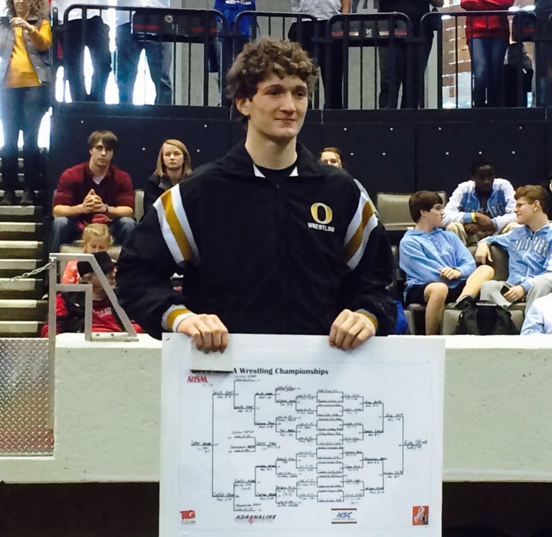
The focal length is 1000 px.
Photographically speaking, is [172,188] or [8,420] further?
[8,420]

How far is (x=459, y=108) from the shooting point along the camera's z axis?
10.7 metres

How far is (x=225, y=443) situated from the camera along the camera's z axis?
2145 millimetres

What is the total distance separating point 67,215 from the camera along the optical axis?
8.29m

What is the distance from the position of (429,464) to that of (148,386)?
5.21ft

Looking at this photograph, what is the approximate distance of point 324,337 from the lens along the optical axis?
215cm

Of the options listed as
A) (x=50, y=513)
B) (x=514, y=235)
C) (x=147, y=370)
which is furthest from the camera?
(x=514, y=235)

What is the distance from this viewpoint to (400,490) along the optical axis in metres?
2.19

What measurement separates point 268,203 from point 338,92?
29.1 feet

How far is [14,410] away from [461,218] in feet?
18.2

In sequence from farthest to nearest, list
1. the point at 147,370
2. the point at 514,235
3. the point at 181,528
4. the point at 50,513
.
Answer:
the point at 514,235 → the point at 50,513 → the point at 147,370 → the point at 181,528

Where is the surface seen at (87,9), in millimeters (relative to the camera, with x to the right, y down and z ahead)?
(-1902, -2608, 10086)

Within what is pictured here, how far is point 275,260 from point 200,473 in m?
0.50

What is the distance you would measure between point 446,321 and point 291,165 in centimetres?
482

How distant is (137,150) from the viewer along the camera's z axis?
10344 millimetres

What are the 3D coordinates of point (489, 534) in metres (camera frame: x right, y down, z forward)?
(0.89, 1.10, 4.16)

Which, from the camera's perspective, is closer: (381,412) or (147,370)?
(381,412)

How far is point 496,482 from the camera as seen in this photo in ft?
13.8

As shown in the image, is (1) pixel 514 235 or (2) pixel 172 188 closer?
(2) pixel 172 188

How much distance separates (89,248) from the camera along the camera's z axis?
7074mm

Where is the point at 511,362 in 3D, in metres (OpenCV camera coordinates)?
(0.86, 0.34, 3.65)

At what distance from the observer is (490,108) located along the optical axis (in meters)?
10.5

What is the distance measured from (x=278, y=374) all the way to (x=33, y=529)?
2475mm
